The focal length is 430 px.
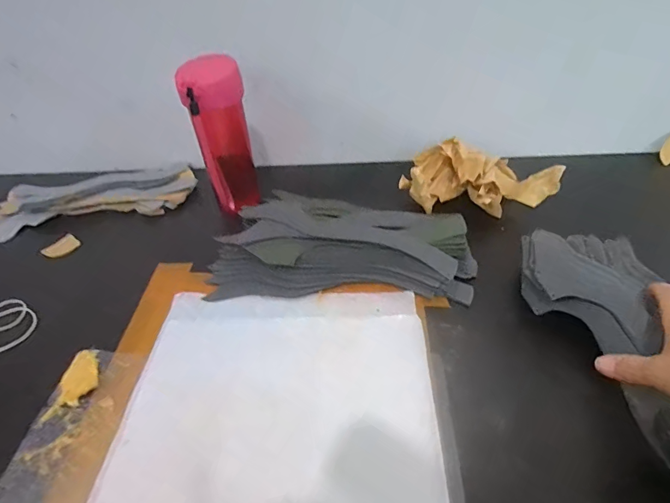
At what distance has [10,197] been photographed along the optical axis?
667 mm

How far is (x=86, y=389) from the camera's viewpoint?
0.39 meters

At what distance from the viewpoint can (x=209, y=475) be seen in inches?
13.11

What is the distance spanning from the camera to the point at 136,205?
24.89 inches

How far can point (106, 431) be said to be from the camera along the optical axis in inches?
14.48

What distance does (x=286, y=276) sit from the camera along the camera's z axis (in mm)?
470

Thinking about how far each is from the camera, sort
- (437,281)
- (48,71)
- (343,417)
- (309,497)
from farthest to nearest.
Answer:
1. (48,71)
2. (437,281)
3. (343,417)
4. (309,497)

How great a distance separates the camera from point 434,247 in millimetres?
471

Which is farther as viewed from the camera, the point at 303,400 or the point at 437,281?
the point at 437,281

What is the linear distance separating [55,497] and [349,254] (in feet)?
1.08

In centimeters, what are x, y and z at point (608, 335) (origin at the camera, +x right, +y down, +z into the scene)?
(23.8, 7.3, 37.1)

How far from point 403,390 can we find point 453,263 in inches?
5.94

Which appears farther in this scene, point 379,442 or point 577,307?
point 577,307

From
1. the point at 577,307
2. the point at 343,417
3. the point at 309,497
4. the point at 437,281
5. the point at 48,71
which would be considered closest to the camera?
the point at 309,497

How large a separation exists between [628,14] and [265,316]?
661mm

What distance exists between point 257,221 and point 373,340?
0.19 meters

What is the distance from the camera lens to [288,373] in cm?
39.5

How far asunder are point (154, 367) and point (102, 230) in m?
0.33

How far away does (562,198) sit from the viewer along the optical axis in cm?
67.6

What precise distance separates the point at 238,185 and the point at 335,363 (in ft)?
0.90

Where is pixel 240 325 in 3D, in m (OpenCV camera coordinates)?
(-0.096, 0.075, 0.437)

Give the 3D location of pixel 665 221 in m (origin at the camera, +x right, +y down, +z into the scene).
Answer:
(0.491, -0.044, 0.632)

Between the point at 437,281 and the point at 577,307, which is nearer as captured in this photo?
the point at 577,307
